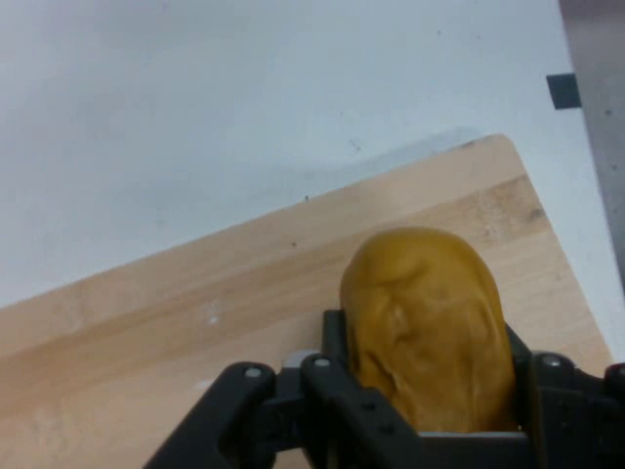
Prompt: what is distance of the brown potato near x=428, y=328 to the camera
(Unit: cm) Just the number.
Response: 14.5

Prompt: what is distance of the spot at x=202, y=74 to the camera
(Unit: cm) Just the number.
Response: 27.9

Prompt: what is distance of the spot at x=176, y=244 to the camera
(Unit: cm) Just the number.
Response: 25.9

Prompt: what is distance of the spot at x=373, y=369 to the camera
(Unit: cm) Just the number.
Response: 14.5

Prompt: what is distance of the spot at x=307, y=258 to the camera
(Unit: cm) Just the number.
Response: 25.4

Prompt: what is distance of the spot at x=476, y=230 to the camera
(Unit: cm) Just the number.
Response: 25.6

